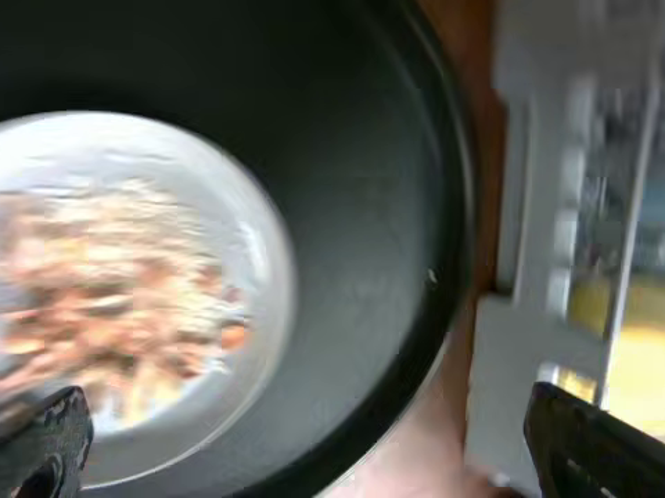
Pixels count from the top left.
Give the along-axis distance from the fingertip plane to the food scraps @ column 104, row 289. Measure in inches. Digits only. 4.6
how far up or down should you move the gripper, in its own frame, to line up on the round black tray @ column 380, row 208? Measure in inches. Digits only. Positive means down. +1.3
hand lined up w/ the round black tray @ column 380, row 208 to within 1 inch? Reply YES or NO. NO
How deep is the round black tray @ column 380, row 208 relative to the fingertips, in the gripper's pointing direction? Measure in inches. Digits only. 8.2
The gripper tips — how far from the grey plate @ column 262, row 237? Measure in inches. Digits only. 6.6
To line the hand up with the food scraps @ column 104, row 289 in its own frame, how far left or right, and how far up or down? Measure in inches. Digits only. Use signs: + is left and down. +4.0, +1.6
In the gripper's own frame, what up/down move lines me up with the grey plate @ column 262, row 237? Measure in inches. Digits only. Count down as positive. +1.4
